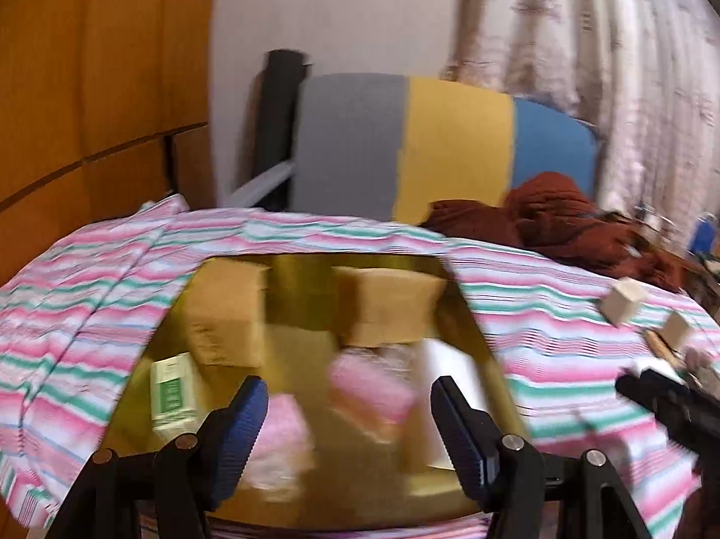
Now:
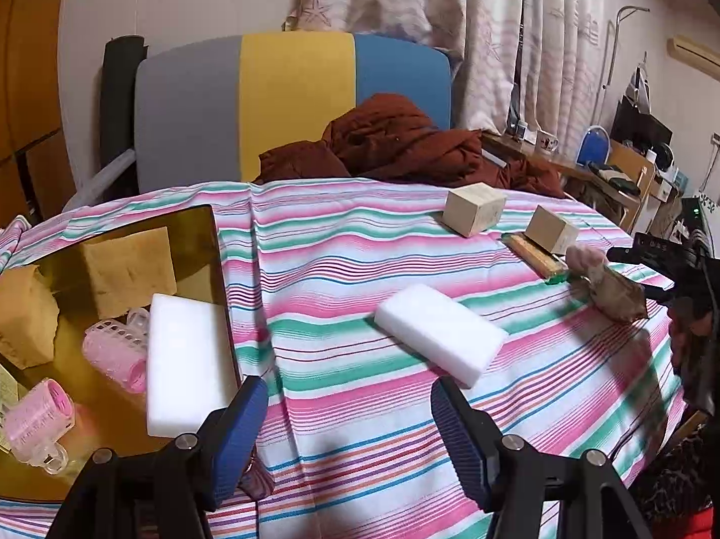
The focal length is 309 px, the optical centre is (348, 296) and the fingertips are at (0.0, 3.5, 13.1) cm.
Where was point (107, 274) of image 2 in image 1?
[379, 307]
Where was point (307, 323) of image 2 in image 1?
[526, 385]
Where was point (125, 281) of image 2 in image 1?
[393, 317]
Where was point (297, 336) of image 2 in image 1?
[523, 395]
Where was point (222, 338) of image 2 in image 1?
[482, 388]
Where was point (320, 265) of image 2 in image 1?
[526, 335]
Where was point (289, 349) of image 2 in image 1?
[522, 405]
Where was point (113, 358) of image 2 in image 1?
[386, 391]
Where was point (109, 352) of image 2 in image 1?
[380, 384]
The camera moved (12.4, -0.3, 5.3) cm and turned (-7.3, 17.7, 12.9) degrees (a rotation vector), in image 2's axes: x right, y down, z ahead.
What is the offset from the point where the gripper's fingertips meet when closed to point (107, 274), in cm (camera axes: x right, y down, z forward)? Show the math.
Match in image 1: (379, 307)
Lens distortion: too large to triangulate
Depth ≈ 17.0 cm
Right of the camera ≈ -17.1 cm
Down from the camera ≈ -1.6 cm
From the fingertips = (right, down, depth) − fingertips = (-17.1, -1.6, 17.0) − (0.0, 3.5, 13.1) = (-17.1, -5.1, 3.9) cm
Between the fingers? no
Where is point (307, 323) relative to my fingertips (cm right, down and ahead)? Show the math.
Match in image 1: (526, 385)
Lens distortion: too large to triangulate
Depth ≈ 23.4 cm
Right of the camera = (x − centre x) × depth / focal length = (307 − 348) × 23.4 / 309 = -3.1 cm
Down from the camera = (y − centre y) × depth / focal length = (323 − 296) × 23.4 / 309 = 2.0 cm
From the fingertips = (right, down, depth) − fingertips = (-3.1, 2.0, 23.4) − (0.0, 3.5, 13.1) = (-3.1, -1.5, 10.3) cm
Between the fingers? no
